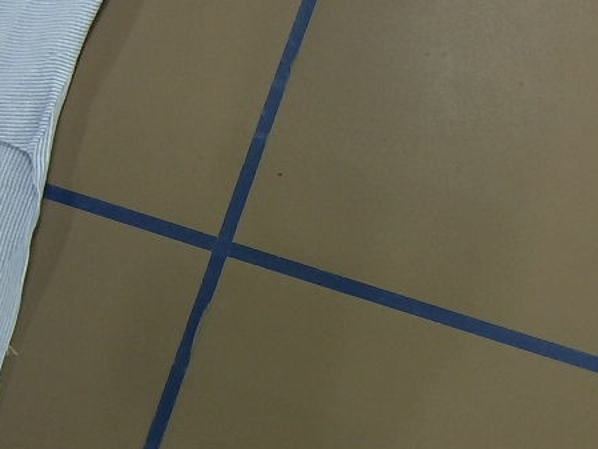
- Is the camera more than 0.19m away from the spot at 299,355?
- Yes.
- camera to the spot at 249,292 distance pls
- About 0.401m.
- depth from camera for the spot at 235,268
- About 0.403m.
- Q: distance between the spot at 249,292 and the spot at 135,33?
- About 0.195m.
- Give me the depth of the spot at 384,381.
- About 0.388m.
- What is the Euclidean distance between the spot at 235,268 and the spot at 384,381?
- About 0.120m.
